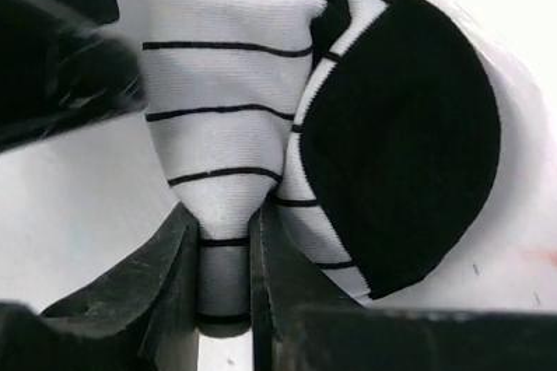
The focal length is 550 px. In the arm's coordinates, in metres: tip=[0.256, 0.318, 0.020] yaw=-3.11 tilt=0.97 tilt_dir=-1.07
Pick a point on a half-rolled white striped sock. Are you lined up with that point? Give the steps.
Half-rolled white striped sock: at (227, 58)
Where the gripper would land if lowered straight down: (252, 201)
Gap right in the image ≈ 0.016 m (measured in the arm's xy plane; from this camera angle, the point appears left of the landing spot)
Gap up in the image ≈ 0.038 m
Image right, in the arm's axes = (cos(yaw), sin(yaw)) = (cos(-3.11), sin(-3.11)) = (-1.000, -0.032)
Image up, in the arm's axes = (-sin(yaw), cos(yaw)) = (0.032, -1.000)
Move = gap right × image right + gap up × image up = 0.016 × (-1.000, -0.032) + 0.038 × (0.032, -1.000) = (-0.015, -0.039) m
Target = tip + move = (0.256, 0.318) + (-0.015, -0.039) = (0.241, 0.279) m
Length of the move = √((-0.015)² + (-0.039)²) = 0.042 m
Lined up (within 0.02 m)? 0.042 ≥ 0.02, so no
